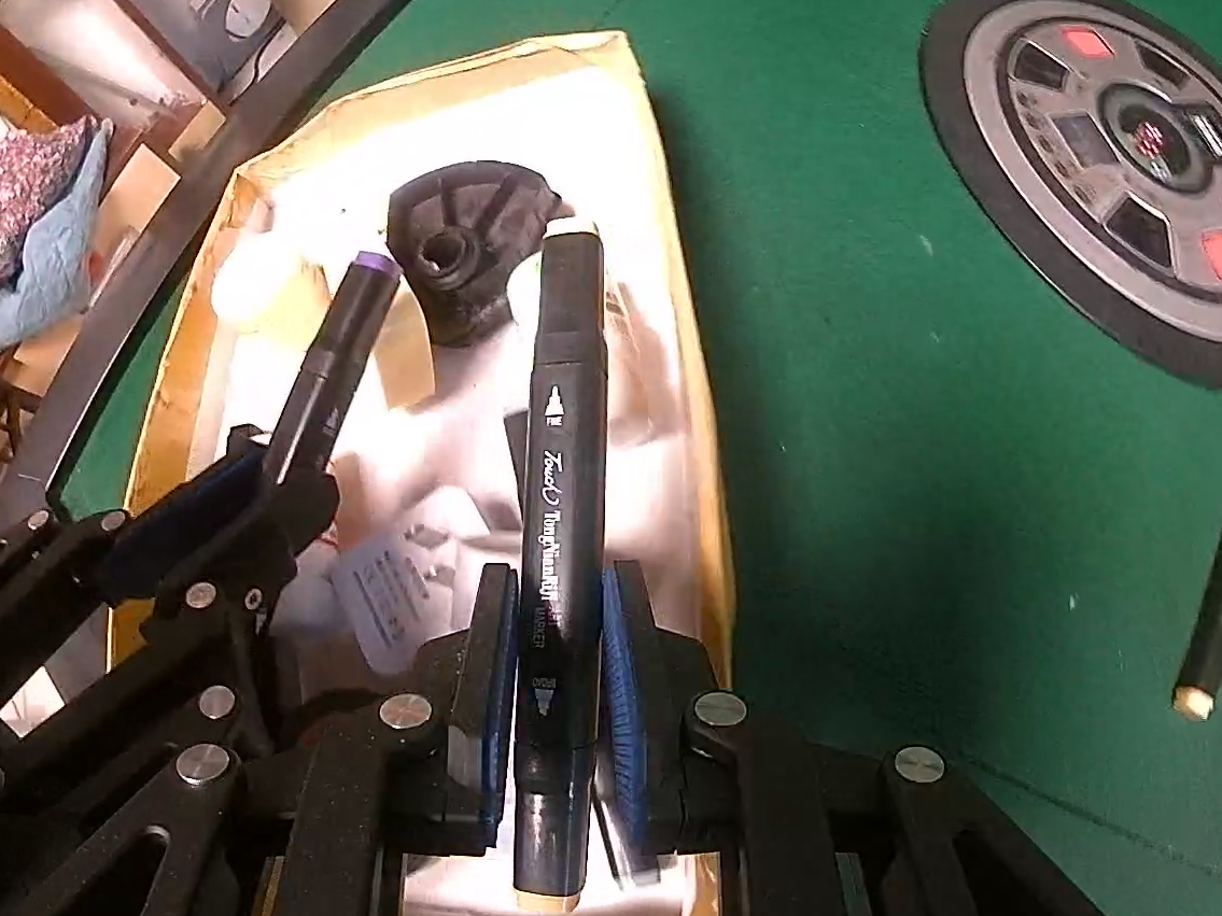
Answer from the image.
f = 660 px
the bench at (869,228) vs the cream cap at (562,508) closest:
cream cap
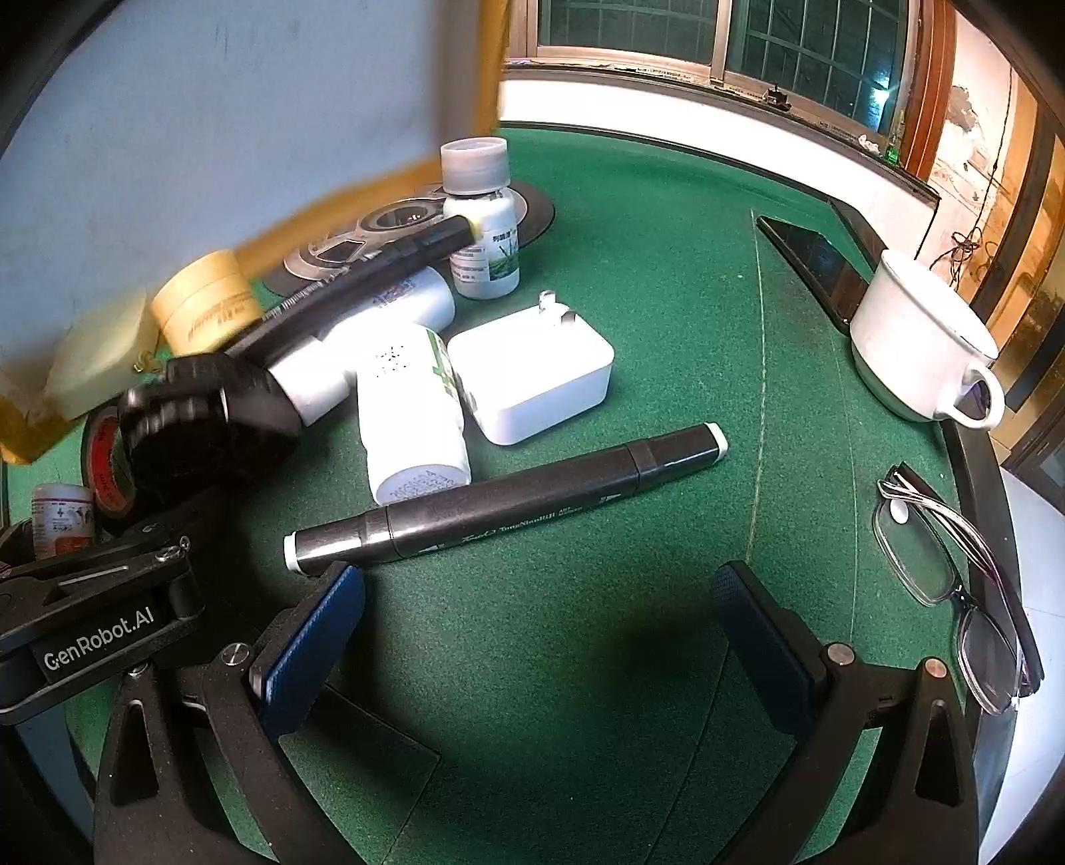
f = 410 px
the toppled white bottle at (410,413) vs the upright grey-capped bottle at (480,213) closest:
toppled white bottle
